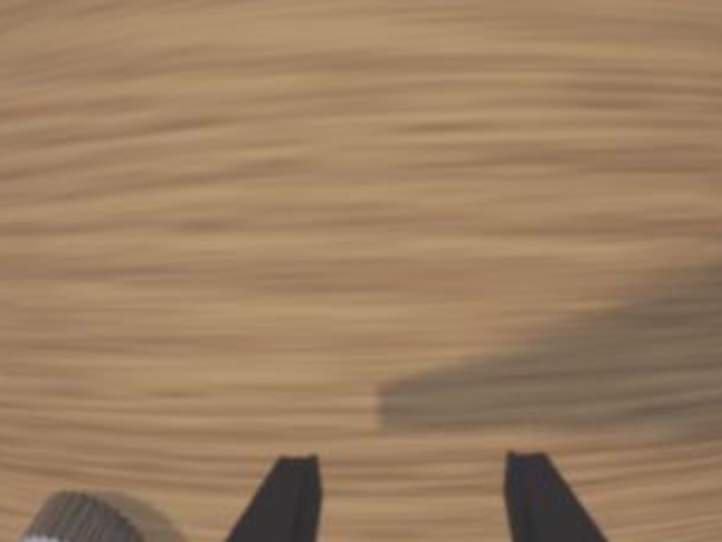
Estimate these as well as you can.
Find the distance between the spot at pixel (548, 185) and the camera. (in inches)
4.7
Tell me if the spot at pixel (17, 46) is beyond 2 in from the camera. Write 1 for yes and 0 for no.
1
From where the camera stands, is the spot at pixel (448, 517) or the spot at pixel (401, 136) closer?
spot at pixel (401, 136)
